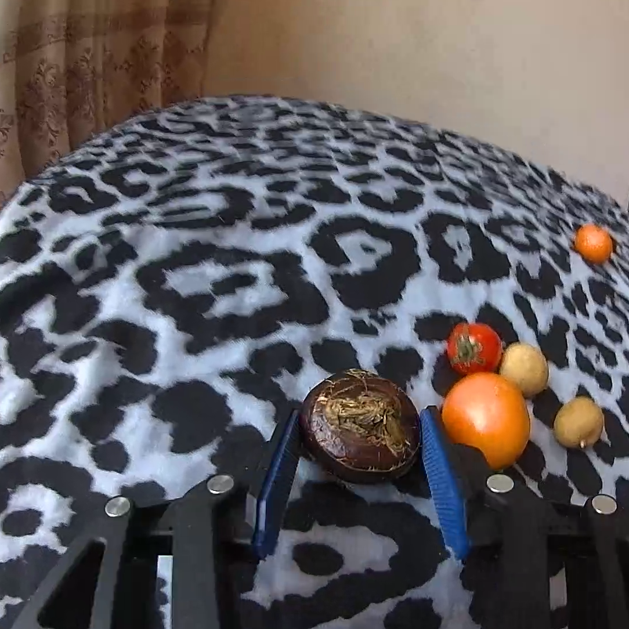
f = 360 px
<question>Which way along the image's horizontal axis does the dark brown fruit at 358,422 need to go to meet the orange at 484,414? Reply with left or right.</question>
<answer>right</answer>
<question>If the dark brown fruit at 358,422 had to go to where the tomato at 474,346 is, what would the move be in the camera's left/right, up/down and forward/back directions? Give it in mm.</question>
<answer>53 right, 21 up and 48 forward</answer>
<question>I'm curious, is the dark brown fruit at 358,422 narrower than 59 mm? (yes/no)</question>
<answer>yes</answer>
